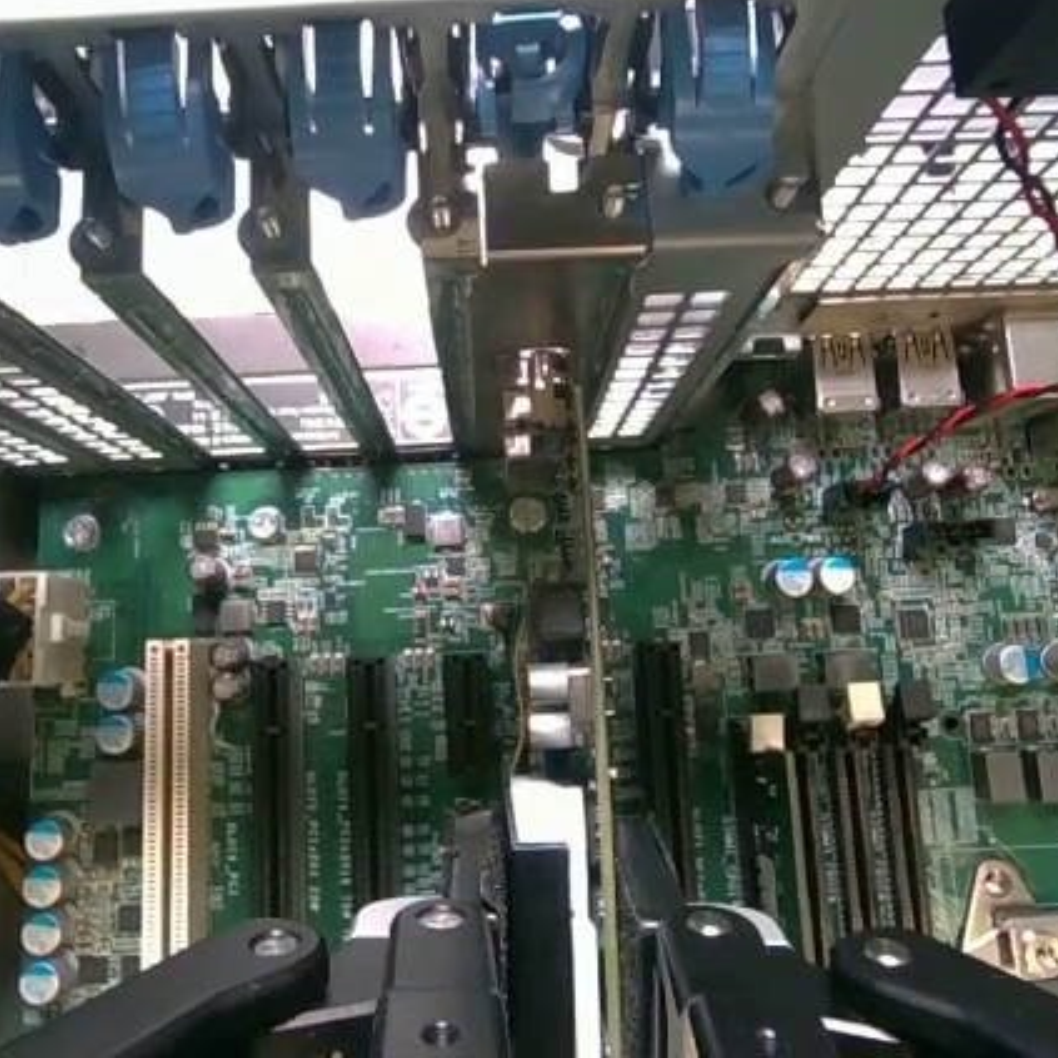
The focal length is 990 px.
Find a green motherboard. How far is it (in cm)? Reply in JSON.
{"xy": [326, 581], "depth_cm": 21.7}
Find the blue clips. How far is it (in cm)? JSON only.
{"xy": [166, 123], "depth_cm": 10.3}
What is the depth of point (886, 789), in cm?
20.2
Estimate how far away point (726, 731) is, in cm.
20.9
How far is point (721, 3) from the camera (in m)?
0.101
